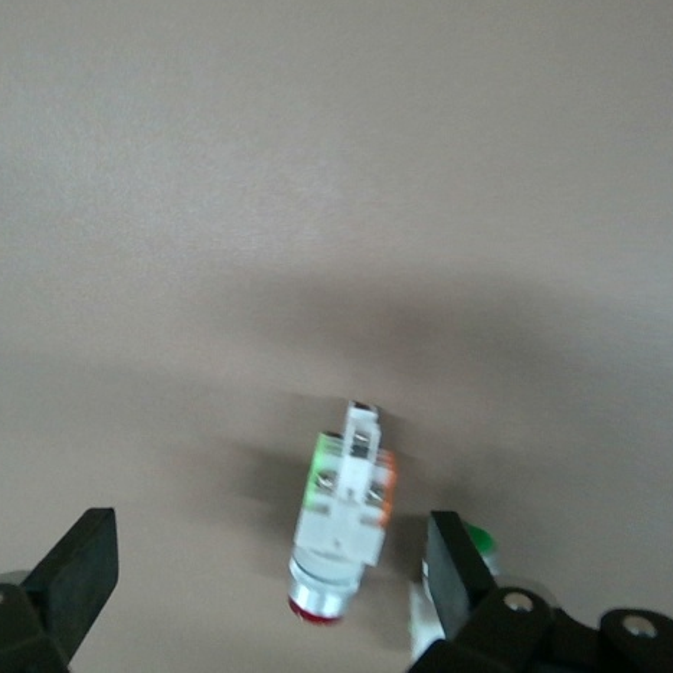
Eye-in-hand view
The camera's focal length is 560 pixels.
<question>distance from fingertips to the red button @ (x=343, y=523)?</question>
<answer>About 0.044 meters</answer>
